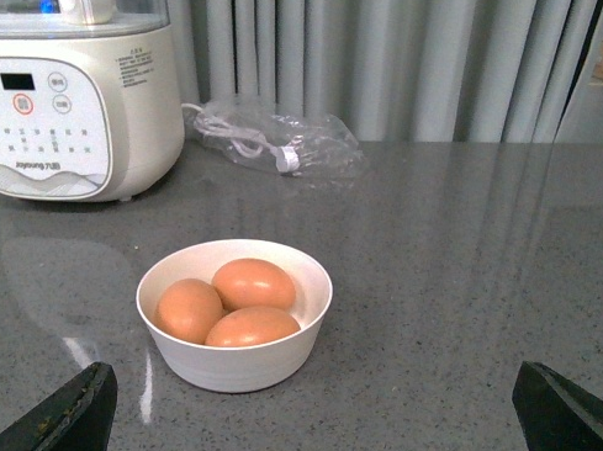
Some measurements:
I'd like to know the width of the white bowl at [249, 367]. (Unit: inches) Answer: That'd be about 4.3 in.
